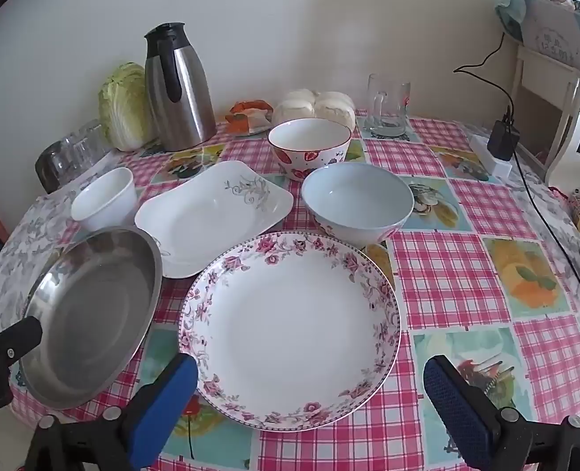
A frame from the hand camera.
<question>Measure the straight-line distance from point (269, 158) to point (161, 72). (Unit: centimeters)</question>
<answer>The Euclidean distance from point (269, 158) to point (161, 72) measures 28.6 cm.</answer>
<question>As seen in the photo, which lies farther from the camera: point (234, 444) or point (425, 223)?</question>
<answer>Of the pair point (234, 444) and point (425, 223), the one farther out is point (425, 223).</answer>
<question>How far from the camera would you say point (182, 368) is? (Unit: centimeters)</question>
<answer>The distance between the camera and point (182, 368) comes out to 8.5 cm.</answer>
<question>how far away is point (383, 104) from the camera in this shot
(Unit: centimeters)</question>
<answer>Point (383, 104) has a depth from the camera of 43.6 cm.</answer>
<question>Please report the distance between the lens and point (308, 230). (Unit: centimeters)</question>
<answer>In camera coordinates, point (308, 230) has a depth of 31.2 cm.</answer>
